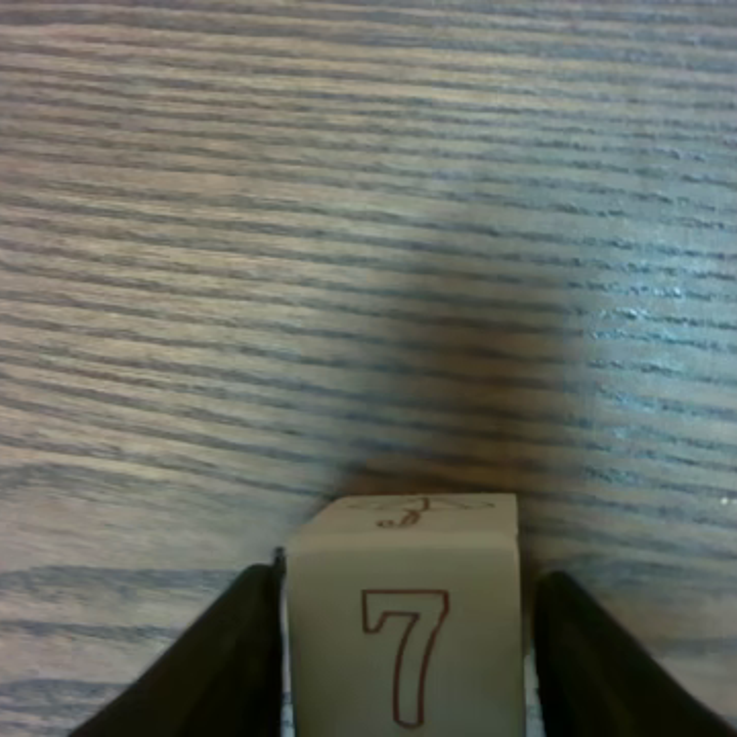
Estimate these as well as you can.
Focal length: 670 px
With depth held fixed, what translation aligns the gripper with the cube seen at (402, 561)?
Relative to where the gripper currently aims, the cube seen at (402, 561) lies 3 millimeters left and 17 millimeters up.

